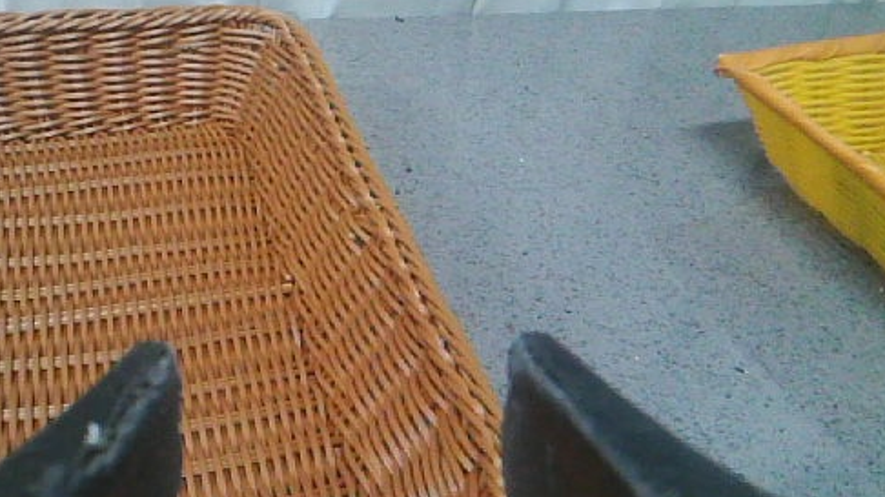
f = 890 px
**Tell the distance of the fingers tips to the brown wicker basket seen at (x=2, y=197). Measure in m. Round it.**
~0.34 m

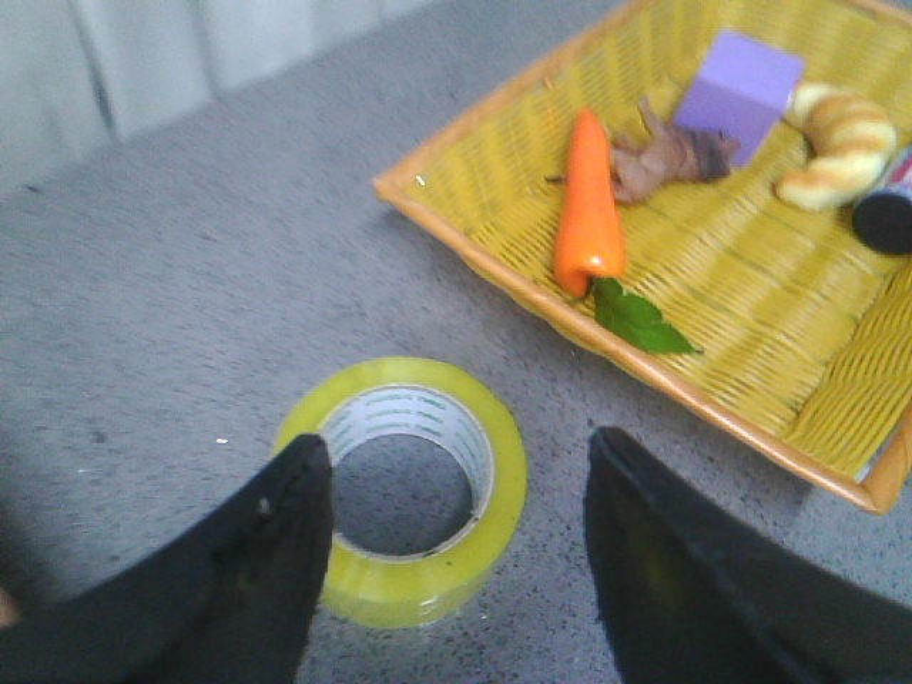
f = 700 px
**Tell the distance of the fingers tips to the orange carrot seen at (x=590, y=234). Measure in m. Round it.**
~0.30 m

